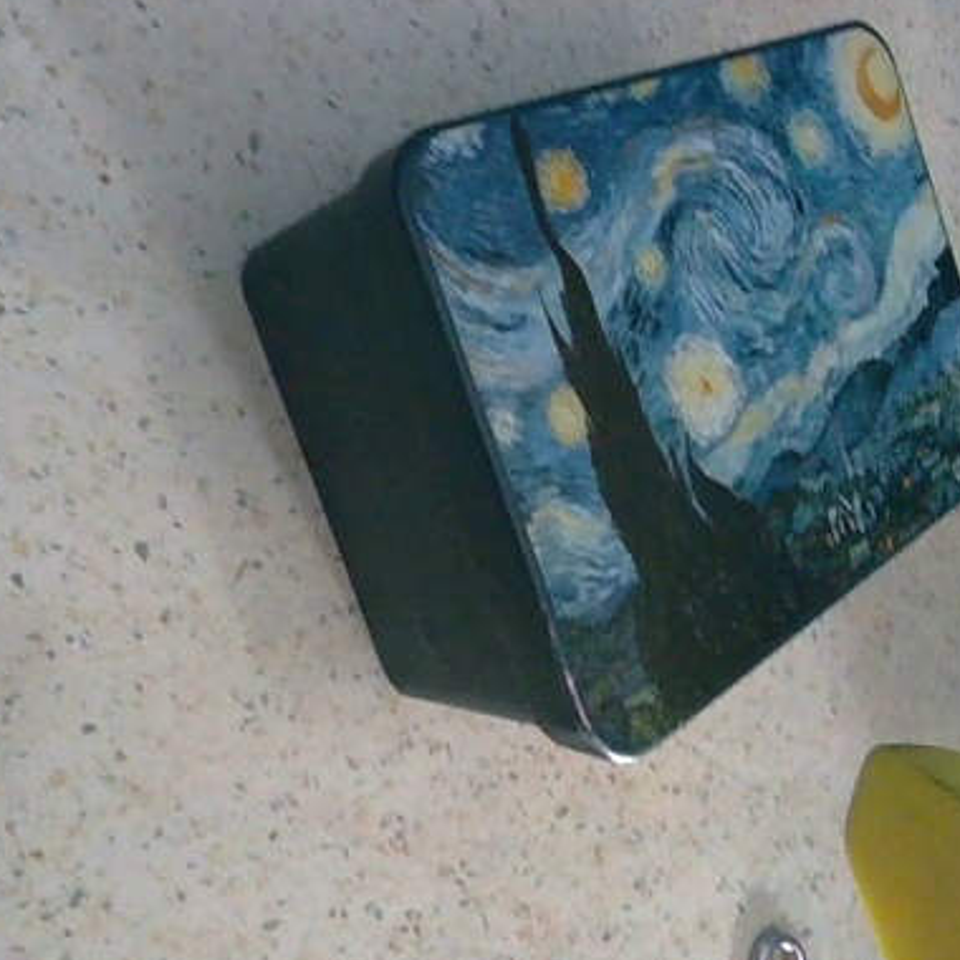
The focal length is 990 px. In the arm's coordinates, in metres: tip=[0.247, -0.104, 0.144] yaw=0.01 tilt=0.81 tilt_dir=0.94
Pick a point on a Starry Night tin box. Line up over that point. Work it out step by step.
Starry Night tin box: at (627, 357)
Where the gripper would land: (28, 671)
Gap right in the image ~ 0.099 m
Gap up in the image ~ 0.064 m
Image right, in the arm's axes = (cos(yaw), sin(yaw)) = (cos(0.01), sin(0.01)) = (1.000, 0.010)
Image up, in the arm's axes = (-sin(yaw), cos(yaw)) = (-0.010, 1.000)
Move = gap right * image right + gap up * image up = 0.099 * (1.000, 0.010) + 0.064 * (-0.010, 1.000) = (0.098, 0.065) m
Target = tip + move = (0.247, -0.104) + (0.098, 0.065) = (0.345, -0.039) m
Length of the move = sqrt(0.098**2 + 0.065**2) = 0.118 m
Lined up before moving (within 0.02 m)? 0.118 >= 0.02, so no
